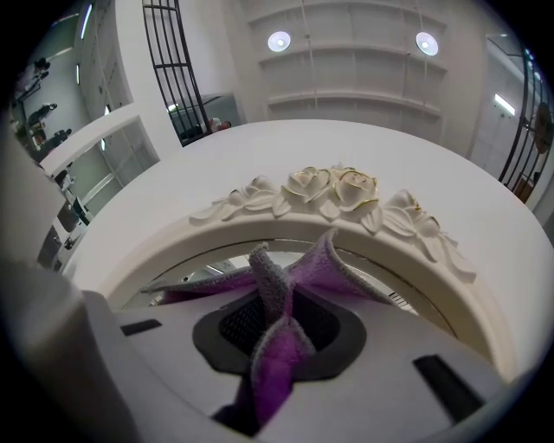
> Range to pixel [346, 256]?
12.5 centimetres
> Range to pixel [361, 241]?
10.6 centimetres
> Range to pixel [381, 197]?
10.6 centimetres
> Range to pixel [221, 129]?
249.6 centimetres
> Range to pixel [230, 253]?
16.1 centimetres
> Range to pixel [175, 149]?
164.7 centimetres
